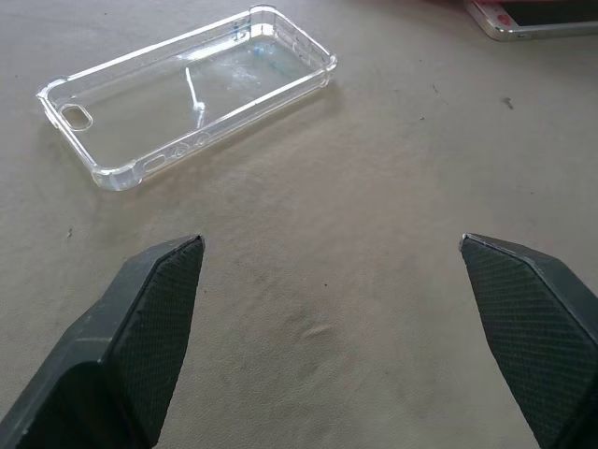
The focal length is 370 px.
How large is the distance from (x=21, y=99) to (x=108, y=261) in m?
0.09

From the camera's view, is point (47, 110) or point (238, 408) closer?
point (238, 408)

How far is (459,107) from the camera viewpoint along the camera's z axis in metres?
0.19

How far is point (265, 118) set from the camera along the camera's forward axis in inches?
6.66

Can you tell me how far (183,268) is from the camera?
0.290ft

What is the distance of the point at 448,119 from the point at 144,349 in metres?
0.17

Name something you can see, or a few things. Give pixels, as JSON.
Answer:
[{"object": "case", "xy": [186, 94]}]

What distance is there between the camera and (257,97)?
176 millimetres

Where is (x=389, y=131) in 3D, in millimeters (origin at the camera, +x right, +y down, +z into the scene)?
(42, -44, 171)

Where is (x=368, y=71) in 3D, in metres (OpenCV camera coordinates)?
(0.037, -0.082, 0.195)

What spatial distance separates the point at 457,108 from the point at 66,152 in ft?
0.59

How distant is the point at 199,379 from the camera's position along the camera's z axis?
106 millimetres

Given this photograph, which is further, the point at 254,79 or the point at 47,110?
the point at 254,79

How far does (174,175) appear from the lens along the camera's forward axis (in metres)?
0.15

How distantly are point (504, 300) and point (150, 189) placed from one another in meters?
0.12

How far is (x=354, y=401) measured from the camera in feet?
0.35

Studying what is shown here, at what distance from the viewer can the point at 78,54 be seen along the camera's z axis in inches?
6.89

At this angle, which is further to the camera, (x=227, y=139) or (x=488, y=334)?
(x=227, y=139)
